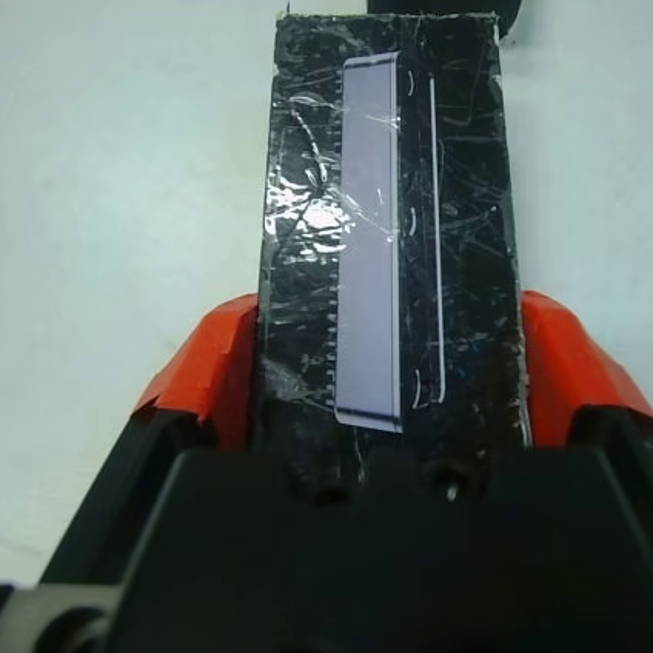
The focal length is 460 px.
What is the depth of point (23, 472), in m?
0.110
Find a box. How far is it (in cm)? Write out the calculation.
Location: (393, 348)
Endpoints: (262, 255), (515, 255)
Size in pixels = 515 - 262 = 253 px
Actual size ≈ 5.7 cm
Depth = focal length * actual size / size in pixels = 460 * 5.7 / 253 = 10.4 cm
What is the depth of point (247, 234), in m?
0.127
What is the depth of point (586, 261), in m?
0.133
